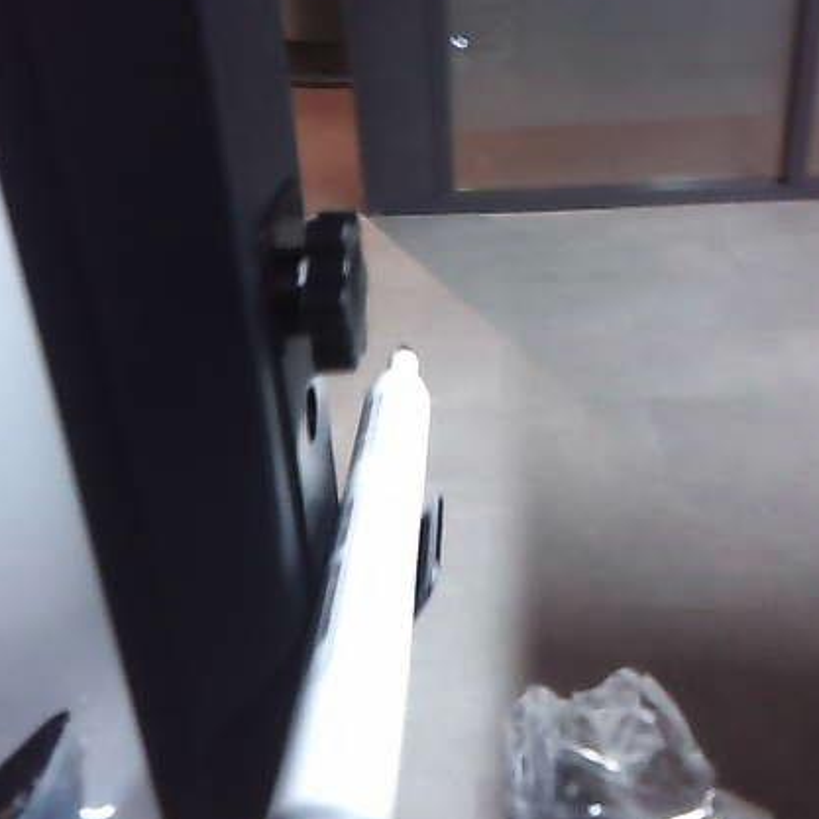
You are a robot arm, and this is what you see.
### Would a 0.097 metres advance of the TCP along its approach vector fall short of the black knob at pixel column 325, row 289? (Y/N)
N

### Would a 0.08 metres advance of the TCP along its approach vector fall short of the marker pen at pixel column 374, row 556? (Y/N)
N

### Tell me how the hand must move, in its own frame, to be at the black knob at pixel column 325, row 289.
0.001 metres to the right, 0.030 metres up, 0.044 metres forward

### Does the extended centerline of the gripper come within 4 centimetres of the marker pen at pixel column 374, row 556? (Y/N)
Y

